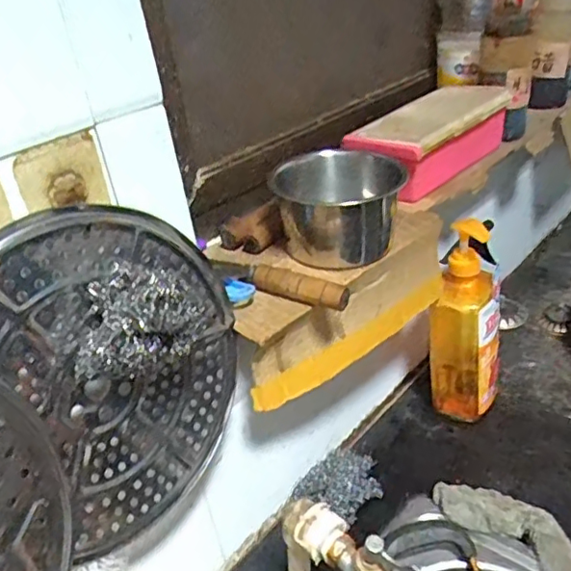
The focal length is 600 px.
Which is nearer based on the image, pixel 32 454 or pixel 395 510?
pixel 32 454

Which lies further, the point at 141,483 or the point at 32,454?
the point at 141,483

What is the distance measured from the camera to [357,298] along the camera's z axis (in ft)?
1.951

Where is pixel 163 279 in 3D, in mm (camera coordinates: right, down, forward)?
(-83, -4, 404)

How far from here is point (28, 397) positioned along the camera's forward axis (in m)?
0.401

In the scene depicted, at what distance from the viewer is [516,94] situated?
0.816 metres

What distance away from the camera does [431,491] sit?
0.685 meters

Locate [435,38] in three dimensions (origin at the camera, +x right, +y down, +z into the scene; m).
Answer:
(0.240, -0.393, 0.952)

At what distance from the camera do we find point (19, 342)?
39.5 centimetres

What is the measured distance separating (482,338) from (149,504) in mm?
442

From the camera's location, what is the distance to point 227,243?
0.645 m

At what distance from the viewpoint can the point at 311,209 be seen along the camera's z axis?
1.858ft

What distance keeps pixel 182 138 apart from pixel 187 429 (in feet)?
0.998

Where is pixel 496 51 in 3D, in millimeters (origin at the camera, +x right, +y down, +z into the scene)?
(298, -330, 842)

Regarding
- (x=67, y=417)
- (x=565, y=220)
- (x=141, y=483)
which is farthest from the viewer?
(x=565, y=220)

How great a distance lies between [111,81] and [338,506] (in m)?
0.502

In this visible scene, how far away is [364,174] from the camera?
25.47 inches

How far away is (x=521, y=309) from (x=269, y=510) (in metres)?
0.549

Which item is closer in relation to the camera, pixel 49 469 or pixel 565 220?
pixel 49 469

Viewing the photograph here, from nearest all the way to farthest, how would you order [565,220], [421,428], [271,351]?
[271,351]
[421,428]
[565,220]

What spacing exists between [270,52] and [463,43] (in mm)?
323

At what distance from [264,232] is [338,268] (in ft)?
0.288

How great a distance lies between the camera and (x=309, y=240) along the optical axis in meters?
0.593
